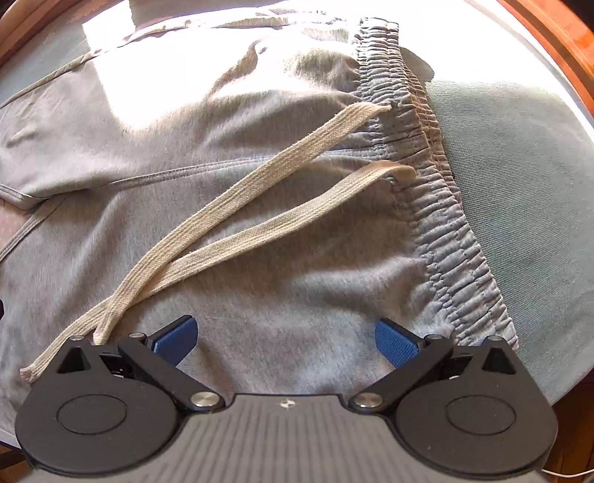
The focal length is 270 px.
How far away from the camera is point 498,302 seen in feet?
0.414

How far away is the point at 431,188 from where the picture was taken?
150 millimetres

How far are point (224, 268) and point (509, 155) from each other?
25.2 centimetres

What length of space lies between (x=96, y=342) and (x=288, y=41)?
29.0 cm

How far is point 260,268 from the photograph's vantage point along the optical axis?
0.161 meters

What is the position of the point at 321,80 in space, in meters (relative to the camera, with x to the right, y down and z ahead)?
(0.027, -0.142, 0.191)

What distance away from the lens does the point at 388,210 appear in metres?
0.159

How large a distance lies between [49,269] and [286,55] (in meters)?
0.274

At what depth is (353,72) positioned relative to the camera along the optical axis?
7.00 inches

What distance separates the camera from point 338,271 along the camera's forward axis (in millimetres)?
158

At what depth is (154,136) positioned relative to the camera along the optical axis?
182 millimetres

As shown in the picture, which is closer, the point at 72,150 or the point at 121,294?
the point at 121,294

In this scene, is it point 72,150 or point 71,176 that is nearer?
point 71,176

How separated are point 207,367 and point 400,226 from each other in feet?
0.467

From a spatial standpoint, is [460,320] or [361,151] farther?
[361,151]

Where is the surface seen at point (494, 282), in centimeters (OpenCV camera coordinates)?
(12.1, 1.6, 12.9)

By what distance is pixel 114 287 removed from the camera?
0.167m
